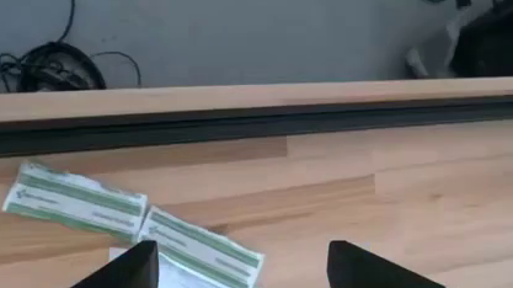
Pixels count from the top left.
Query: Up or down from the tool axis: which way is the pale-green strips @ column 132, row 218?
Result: Down
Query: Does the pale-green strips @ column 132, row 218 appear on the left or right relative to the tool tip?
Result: Left
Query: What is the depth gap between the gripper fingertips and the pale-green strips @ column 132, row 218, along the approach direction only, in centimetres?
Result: Approx. 14.8cm
